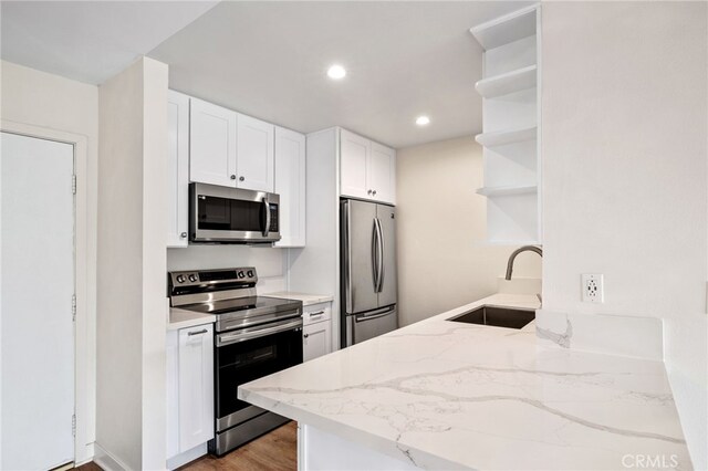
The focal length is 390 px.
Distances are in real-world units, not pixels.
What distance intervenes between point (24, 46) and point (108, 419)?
205 cm

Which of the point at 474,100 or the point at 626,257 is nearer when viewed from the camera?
the point at 626,257

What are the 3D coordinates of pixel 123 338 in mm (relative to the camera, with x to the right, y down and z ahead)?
(-1275, 572, 2166)

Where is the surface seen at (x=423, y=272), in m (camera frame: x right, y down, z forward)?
(0.70, 0.38, 3.97)

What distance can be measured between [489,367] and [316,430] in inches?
23.8

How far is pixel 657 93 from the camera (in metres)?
1.39

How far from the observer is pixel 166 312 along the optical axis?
2.12m

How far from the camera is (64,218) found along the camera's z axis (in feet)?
7.53

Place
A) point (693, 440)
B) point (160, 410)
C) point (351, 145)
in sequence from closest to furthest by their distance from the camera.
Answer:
point (693, 440)
point (160, 410)
point (351, 145)

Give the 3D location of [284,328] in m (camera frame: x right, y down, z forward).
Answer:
(-0.50, 0.67, 2.82)

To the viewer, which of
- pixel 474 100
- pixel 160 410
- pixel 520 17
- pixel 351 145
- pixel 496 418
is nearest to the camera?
pixel 496 418

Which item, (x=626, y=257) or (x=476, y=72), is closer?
(x=626, y=257)

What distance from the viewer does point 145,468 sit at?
2018 millimetres

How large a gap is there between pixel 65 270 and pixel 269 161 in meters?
1.58

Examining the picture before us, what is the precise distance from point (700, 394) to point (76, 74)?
3.26m

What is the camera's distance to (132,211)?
6.95ft

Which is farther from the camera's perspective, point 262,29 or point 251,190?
point 251,190

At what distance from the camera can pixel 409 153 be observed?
161 inches

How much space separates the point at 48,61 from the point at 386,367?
2.36 m

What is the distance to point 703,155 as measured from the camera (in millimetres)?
1307

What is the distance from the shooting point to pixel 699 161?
4.31 feet

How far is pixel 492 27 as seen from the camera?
177 cm

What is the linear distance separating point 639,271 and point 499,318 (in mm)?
1258
